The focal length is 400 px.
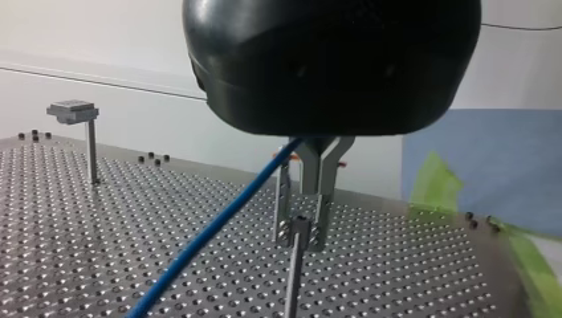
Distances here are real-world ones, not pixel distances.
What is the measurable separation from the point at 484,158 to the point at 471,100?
34.4cm

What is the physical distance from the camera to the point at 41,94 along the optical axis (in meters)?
1.289

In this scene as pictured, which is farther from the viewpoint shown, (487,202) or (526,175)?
(526,175)

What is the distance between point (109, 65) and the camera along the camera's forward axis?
1449mm

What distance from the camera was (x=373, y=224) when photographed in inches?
21.14

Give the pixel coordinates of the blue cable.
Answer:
(212, 229)

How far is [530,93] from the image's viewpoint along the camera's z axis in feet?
3.549

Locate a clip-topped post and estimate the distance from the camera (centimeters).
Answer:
[89, 142], 54.8 centimeters

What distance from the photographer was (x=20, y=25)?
152.3 cm

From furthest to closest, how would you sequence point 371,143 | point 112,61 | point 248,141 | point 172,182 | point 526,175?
1. point 112,61
2. point 248,141
3. point 371,143
4. point 526,175
5. point 172,182

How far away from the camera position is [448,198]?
64.0 centimetres

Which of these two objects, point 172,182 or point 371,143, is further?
point 371,143

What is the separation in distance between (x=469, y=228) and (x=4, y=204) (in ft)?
1.956

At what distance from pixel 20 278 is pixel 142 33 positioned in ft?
4.055

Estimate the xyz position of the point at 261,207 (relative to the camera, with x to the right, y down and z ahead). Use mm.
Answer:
(-33, 49, 551)

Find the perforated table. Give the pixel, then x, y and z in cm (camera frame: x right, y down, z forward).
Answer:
(98,232), at (-20.5, 6.7, 44.3)

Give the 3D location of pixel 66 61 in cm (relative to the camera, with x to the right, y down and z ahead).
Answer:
(-77.5, -39.0, 143.3)

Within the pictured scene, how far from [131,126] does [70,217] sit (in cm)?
83.1

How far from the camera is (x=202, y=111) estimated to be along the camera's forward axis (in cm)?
116.7

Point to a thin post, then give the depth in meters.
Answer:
(292, 284), 0.256 meters

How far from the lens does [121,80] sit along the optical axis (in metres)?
1.222
